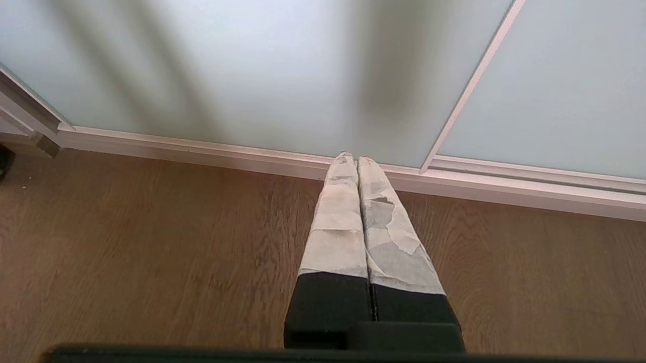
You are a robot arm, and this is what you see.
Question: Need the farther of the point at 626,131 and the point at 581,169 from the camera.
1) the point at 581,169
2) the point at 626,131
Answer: 1

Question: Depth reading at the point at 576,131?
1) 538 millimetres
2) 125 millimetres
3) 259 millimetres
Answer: 1

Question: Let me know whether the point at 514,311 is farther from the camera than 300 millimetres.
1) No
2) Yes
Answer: 2

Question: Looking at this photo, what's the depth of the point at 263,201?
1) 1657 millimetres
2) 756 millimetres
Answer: 2

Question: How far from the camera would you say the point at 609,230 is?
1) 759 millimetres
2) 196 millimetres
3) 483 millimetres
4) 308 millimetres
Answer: 1

